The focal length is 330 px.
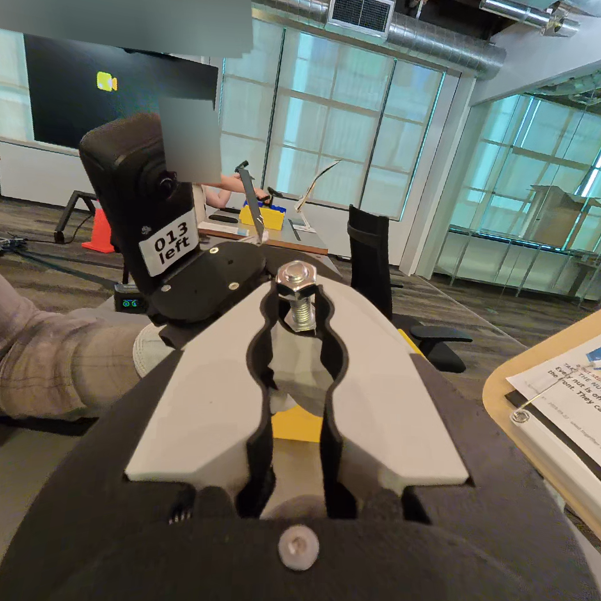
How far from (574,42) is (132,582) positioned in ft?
15.39

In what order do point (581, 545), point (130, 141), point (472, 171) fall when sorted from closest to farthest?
point (130, 141), point (581, 545), point (472, 171)

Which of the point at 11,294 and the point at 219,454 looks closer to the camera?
the point at 219,454

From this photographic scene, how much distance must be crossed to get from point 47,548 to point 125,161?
0.13 m

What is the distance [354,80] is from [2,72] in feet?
14.63

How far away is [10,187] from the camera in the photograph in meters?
4.58

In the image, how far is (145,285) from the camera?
0.20 m

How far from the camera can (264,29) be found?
4486 mm

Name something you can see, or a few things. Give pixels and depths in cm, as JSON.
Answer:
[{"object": "shaft", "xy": [301, 317], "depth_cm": 14.8}, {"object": "yellow box", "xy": [295, 425], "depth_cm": 41.3}]

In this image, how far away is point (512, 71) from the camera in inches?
155.56

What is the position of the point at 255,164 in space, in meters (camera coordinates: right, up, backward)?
(-0.663, 1.975, -5.016)

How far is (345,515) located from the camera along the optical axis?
0.28 meters

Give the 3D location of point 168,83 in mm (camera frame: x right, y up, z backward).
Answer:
(-1253, 2024, -3245)

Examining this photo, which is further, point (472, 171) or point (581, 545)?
point (472, 171)

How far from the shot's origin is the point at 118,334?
10.71 inches

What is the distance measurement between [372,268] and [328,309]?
124.3cm

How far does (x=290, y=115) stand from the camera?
4856 mm

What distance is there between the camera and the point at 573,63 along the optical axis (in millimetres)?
3166
